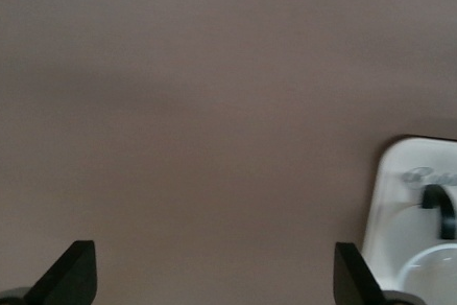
To bring the fingertips to the cup located at (456, 278), the gripper must move 23 centimeters to the right, 13 centimeters down and 24 centimeters forward.
